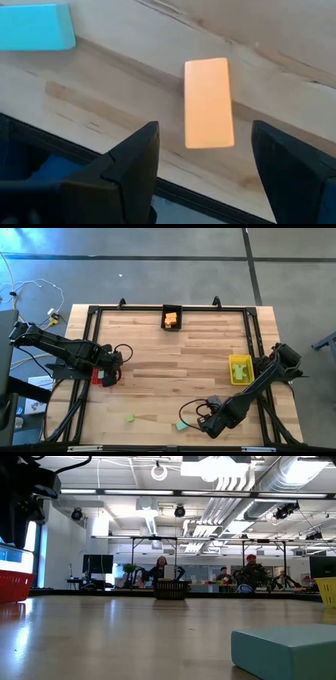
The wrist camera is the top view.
In the real world, the longest dimension of the small orange cuboid block at x=208, y=102 is about 5.6 centimeters.
The small orange cuboid block at x=208, y=102 is roughly 2.9 centimeters across.
The small orange cuboid block at x=208, y=102 appears at a camera distance of 14.7 centimeters.
Along the camera's viewing axis, the teal cuboid block at x=23, y=26 is 16.0 centimeters out.
